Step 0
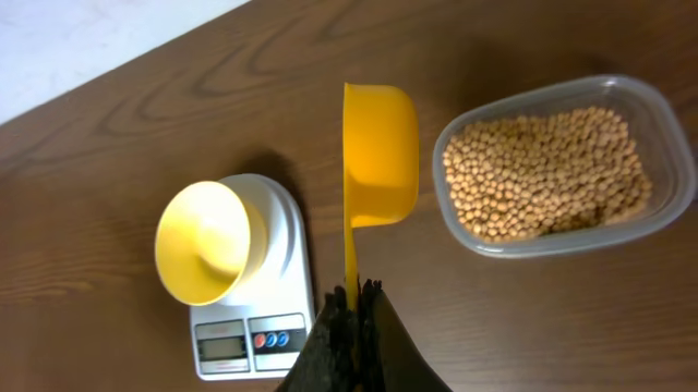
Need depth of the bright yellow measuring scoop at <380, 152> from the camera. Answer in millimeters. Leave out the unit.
108
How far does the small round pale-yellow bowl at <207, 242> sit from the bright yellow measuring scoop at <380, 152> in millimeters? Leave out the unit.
326
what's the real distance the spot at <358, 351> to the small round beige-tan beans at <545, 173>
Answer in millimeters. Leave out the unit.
262
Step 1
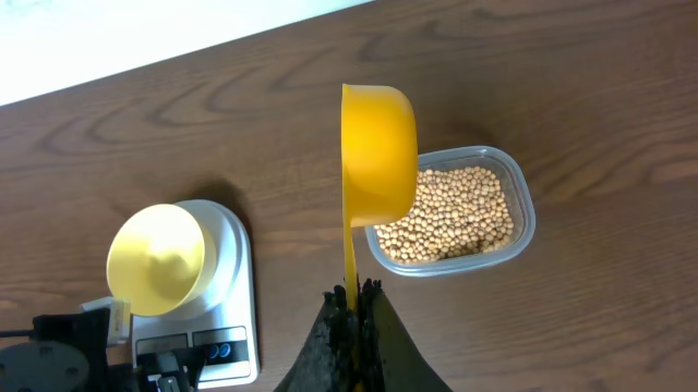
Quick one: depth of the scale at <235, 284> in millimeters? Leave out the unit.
414
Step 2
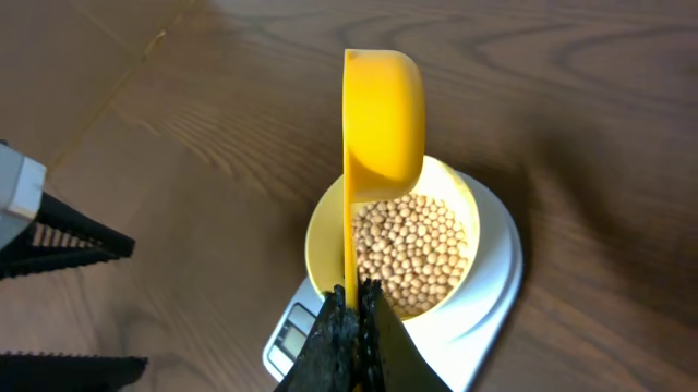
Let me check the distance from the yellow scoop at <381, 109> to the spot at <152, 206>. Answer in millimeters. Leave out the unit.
484
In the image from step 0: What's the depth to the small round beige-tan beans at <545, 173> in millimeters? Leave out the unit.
276
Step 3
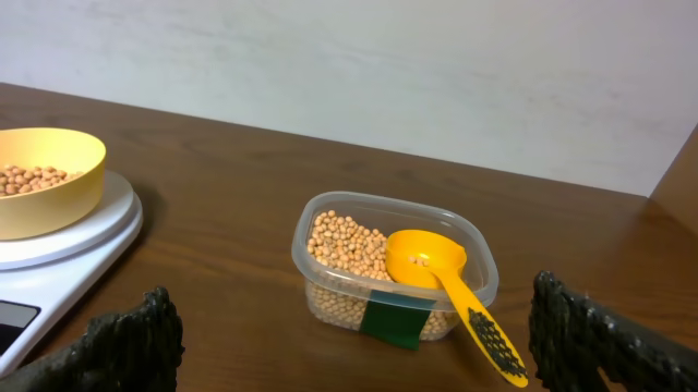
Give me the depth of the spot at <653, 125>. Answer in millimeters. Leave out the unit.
570
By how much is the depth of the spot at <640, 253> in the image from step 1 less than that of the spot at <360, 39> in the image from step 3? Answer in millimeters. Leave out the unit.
165
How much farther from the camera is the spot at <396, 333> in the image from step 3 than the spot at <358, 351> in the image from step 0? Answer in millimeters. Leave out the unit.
208
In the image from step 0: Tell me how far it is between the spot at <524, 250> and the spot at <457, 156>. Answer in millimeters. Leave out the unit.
86
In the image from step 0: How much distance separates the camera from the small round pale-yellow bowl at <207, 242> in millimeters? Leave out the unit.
384
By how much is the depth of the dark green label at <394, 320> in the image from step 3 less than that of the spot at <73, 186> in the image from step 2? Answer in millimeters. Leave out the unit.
373
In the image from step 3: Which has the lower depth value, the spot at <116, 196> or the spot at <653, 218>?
spot at <116, 196>
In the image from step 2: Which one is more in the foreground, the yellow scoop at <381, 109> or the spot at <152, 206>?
yellow scoop at <381, 109>
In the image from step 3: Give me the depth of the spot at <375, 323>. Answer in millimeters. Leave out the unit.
272
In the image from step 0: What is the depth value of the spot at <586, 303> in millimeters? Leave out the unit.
289
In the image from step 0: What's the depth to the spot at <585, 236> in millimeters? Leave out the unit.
240
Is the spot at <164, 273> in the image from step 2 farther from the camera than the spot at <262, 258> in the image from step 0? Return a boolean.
true
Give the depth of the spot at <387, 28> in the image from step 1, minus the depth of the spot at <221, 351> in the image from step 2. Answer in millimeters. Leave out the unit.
164
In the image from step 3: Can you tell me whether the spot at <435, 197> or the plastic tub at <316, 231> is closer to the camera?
plastic tub at <316, 231>
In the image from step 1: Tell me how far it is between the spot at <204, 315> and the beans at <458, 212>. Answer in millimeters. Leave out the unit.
311
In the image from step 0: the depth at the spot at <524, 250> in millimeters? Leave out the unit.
251
